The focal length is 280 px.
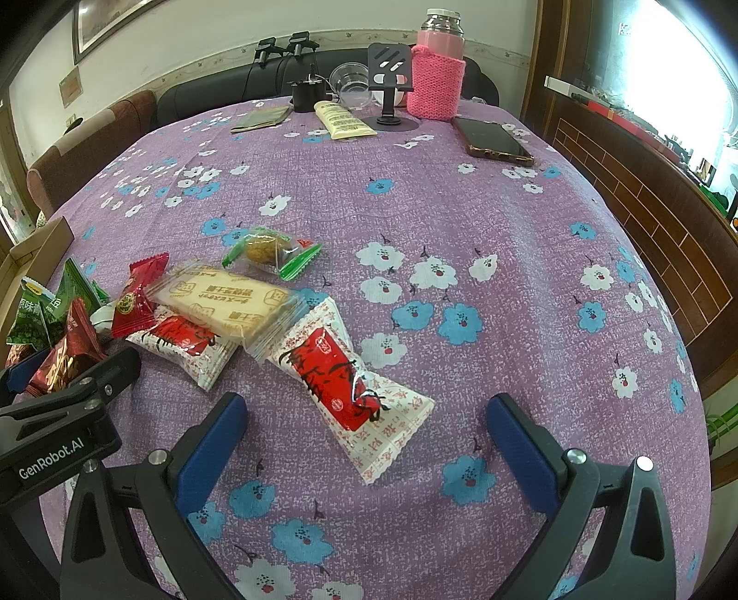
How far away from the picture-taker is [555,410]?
0.101 meters

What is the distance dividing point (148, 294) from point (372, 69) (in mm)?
361

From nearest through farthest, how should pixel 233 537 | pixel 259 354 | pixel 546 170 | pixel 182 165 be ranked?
pixel 233 537 < pixel 259 354 < pixel 546 170 < pixel 182 165

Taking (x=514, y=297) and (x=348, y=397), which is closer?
(x=348, y=397)

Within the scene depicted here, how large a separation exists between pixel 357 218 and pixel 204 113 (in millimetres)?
642

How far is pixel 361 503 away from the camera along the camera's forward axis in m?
0.087

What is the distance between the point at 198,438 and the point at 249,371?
0.052 meters

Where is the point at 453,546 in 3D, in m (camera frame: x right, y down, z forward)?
(0.032, 0.086, 0.074)

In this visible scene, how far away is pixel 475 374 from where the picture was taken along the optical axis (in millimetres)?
118

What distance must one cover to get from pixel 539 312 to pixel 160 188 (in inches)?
14.95

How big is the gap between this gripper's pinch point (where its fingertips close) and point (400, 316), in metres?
0.039

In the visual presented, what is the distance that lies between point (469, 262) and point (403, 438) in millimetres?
110

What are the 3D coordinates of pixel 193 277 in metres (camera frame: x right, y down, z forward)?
(-0.101, -0.020, 0.141)

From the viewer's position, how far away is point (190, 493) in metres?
0.056

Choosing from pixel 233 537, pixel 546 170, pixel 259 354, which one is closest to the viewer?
pixel 233 537

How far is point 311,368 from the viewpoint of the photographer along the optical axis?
0.339 feet

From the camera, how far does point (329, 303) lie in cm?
12.7

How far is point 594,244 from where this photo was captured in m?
0.163

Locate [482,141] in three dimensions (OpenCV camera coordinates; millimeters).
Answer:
(130, -193, 259)

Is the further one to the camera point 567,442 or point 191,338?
point 191,338

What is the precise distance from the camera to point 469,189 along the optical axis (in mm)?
210

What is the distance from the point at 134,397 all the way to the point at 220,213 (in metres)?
0.155

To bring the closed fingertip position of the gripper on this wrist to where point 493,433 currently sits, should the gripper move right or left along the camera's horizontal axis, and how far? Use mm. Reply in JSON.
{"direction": "right", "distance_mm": 48}

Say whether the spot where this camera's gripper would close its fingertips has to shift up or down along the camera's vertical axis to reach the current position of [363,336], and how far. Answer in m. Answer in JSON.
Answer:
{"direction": "up", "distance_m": 0.025}

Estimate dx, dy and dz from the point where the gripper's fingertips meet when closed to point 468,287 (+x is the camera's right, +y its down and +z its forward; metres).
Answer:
(0.054, -0.050, 0.018)

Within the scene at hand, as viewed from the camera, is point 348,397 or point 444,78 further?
point 444,78

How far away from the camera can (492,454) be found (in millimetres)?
95
